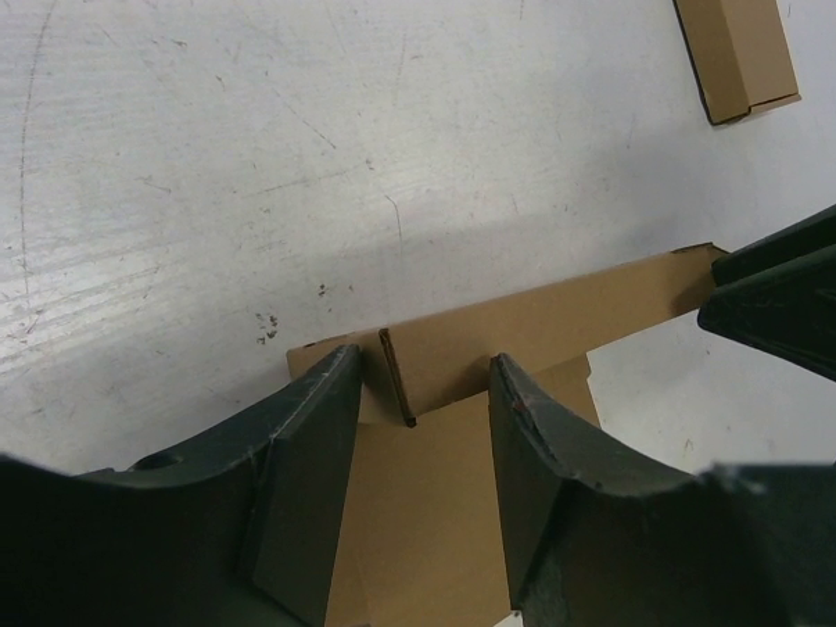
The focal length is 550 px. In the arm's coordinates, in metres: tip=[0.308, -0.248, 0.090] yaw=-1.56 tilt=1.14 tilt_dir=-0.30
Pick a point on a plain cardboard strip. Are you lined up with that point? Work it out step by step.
Plain cardboard strip: pixel (728, 31)
Going straight down, the gripper lands at: (422, 363)
Offset right in the picture ≈ 0.246 m
Offset up in the picture ≈ 0.220 m
Picture right, in the arm's axes = (cos(yaw), sin(yaw)) = (cos(-1.56), sin(-1.56)) = (0.011, -1.000)
Picture up, in the arm's axes = (-sin(yaw), cos(yaw)) = (1.000, 0.011)
Move = offset right × picture right + offset up × picture up = 0.246 × (0.011, -1.000) + 0.220 × (1.000, 0.011) = (0.223, -0.244) m
Target = tip + move = (0.308, -0.248) + (0.223, -0.244) = (0.531, -0.492) m
Distance to move = √(0.223² + (-0.244)²) = 0.331 m
Lined up (within 0.02 m)? 0.331 ≥ 0.02, so no
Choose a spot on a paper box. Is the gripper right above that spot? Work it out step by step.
Paper box: pixel (555, 322)
Going straight down, the gripper lands at: (422, 363)
Offset right in the picture ≈ 0.043 m
Offset up in the picture ≈ 0.014 m
Picture right, in the arm's axes = (cos(yaw), sin(yaw)) = (cos(-1.56), sin(-1.56)) = (0.011, -1.000)
Picture up, in the arm's axes = (-sin(yaw), cos(yaw)) = (1.000, 0.011)
Move = offset right × picture right + offset up × picture up = 0.043 × (0.011, -1.000) + 0.014 × (1.000, 0.011) = (0.014, -0.043) m
Target = tip + move = (0.308, -0.248) + (0.014, -0.043) = (0.322, -0.291) m
Distance to move = √(0.014² + (-0.043)²) = 0.045 m
Lined up (within 0.02 m)? 0.045 ≥ 0.02, so no
